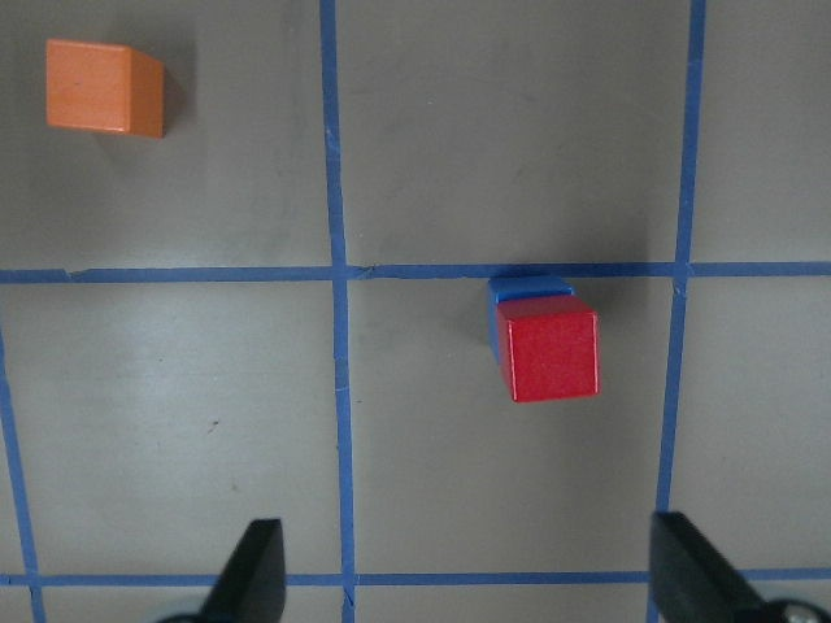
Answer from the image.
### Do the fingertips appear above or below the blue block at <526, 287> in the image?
below

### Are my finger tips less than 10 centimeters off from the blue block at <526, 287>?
no

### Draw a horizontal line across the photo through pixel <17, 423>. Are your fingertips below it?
yes

